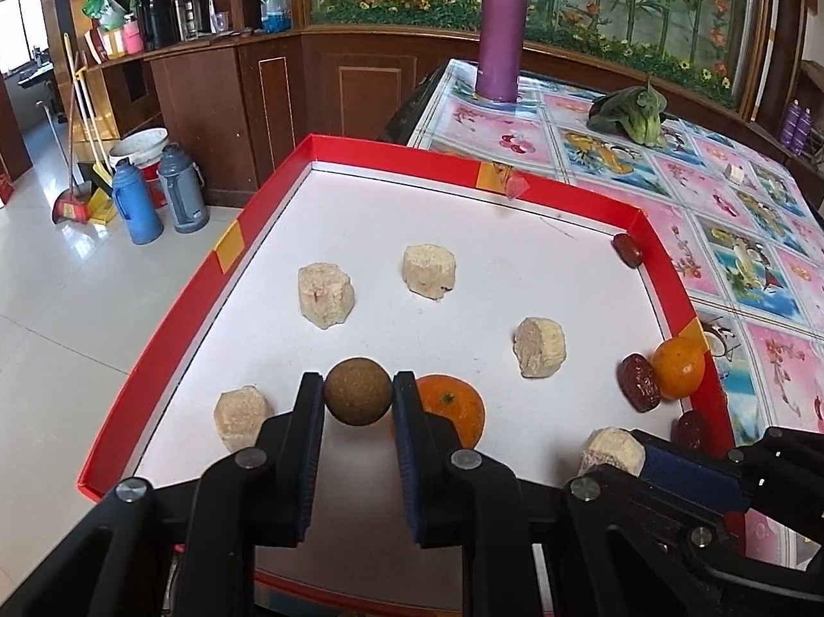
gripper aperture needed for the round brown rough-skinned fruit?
Maybe 2.0 cm.
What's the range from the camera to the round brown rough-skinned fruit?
Looks like 10.9 cm.
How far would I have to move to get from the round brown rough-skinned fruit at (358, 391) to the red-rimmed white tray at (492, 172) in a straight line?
It's about 20.9 cm.
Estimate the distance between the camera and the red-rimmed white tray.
The red-rimmed white tray sits about 25.9 cm away.
